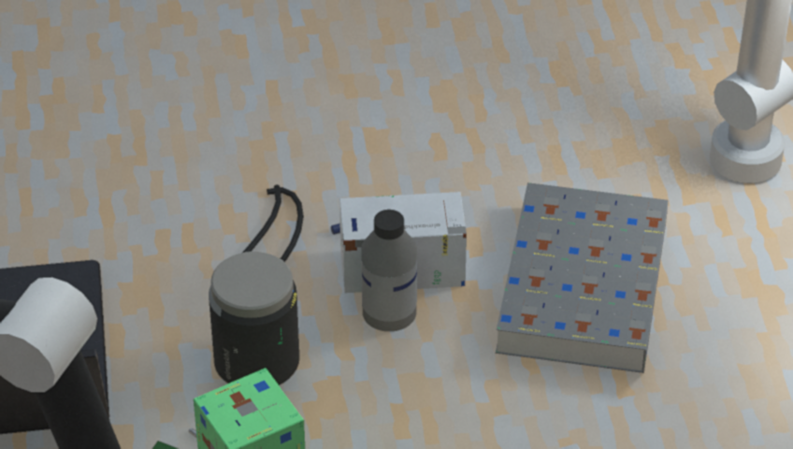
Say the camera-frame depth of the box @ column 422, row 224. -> ~234 centimeters
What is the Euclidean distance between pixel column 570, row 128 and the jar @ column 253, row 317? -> ~52 centimeters
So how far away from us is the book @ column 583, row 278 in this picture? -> ~234 centimeters
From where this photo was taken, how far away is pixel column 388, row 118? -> ~257 centimeters
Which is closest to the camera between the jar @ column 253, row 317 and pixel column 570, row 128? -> the jar @ column 253, row 317
